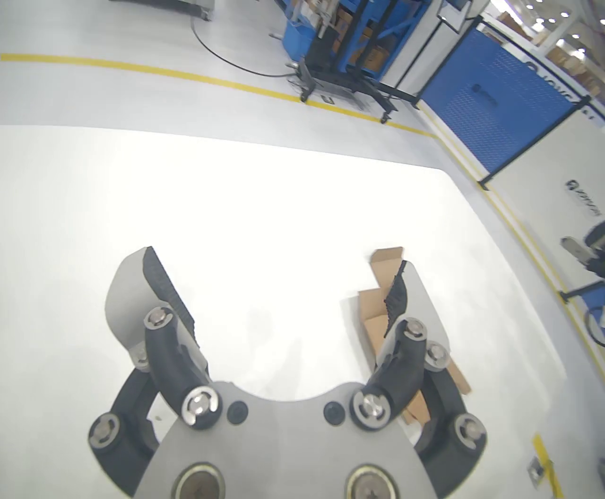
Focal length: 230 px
extra camera distance pixel (172, 47) compared to pixel (367, 331) (inches): 47.7
measured distance pixel (66, 384) to the carton at pixel (378, 302) (inches): 12.7
lens-to-carton at pixel (378, 302) distance (inches): 11.8
sensor-to-pixel (487, 203) distance (inches): 91.9
depth of pixel (66, 384) (inches): 6.1
farther one between pixel (151, 114) and pixel (226, 341): pixel (151, 114)
